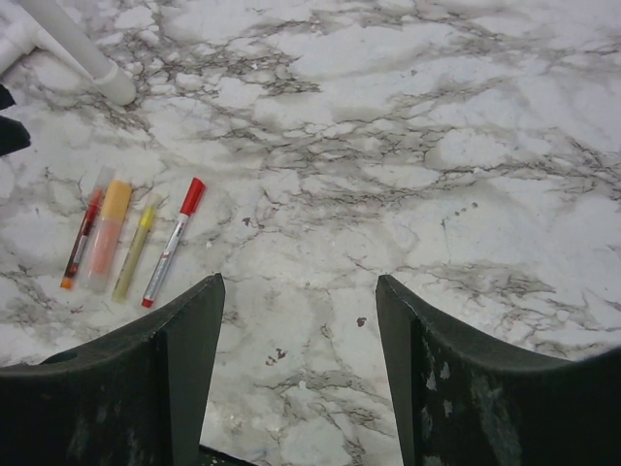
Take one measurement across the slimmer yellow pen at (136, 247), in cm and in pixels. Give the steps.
True size ~ 11.9 cm
Edge pixels: (116, 301), (156, 194)
Size in pixels = sqrt((156 - 116)**2 + (301 - 194)**2) = 114 px
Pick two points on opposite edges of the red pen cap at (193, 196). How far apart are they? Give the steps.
True size ~ 3.8 cm
Edge pixels: (186, 213), (200, 181)
Size in pixels = sqrt((200 - 186)**2 + (213 - 181)**2) = 35 px
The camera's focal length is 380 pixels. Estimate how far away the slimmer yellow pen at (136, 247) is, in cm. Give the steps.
Depth = focal length * true size / size in pixels = 380 * 11.9 / 114 = 39.7 cm
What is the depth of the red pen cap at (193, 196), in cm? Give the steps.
Depth = focal length * true size / size in pixels = 380 * 3.8 / 35 = 41.3 cm
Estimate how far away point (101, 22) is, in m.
0.51
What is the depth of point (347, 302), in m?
0.35
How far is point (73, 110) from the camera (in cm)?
47.3
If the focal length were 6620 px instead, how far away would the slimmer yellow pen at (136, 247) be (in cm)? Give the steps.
Depth = focal length * true size / size in pixels = 6620 * 11.9 / 114 = 691.0 cm
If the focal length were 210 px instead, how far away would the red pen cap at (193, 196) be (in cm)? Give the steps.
Depth = focal length * true size / size in pixels = 210 * 3.8 / 35 = 22.8 cm
